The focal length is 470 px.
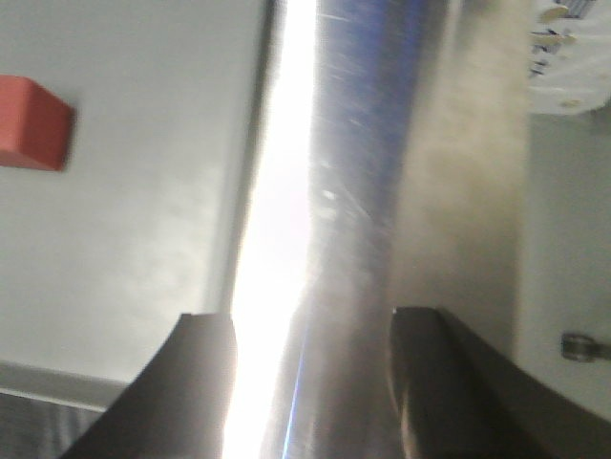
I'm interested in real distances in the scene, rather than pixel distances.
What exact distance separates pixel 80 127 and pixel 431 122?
0.191m

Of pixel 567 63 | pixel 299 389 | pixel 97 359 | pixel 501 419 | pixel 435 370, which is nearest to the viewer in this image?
pixel 501 419

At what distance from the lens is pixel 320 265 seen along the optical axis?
10.05 inches

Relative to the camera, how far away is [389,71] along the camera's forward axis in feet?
0.895

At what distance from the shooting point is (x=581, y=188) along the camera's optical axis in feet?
3.423

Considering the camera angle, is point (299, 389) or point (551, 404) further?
point (299, 389)

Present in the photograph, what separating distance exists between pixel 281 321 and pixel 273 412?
46 millimetres

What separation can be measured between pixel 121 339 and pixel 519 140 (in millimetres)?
224

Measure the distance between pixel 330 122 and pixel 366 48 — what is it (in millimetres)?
51

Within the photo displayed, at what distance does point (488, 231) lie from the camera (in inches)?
9.37

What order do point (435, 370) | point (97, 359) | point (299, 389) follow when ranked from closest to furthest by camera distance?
point (435, 370) → point (97, 359) → point (299, 389)

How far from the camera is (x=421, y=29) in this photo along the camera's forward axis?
0.914ft

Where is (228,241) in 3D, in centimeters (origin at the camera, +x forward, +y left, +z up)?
(23.8, 3.8, -1.4)

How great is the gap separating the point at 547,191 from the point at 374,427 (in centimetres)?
94.4

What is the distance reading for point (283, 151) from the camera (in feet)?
0.846

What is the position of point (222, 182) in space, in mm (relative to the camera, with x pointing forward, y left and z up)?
(245, 42, 16)

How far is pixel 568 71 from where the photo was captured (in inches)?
34.60

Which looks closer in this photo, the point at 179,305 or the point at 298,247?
the point at 179,305

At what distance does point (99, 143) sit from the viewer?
0.259 m

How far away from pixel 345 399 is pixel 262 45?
19.2cm

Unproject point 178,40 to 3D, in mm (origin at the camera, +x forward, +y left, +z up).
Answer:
(266, 71, 96)

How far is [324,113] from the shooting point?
0.870 ft

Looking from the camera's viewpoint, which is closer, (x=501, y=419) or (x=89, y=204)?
(x=501, y=419)
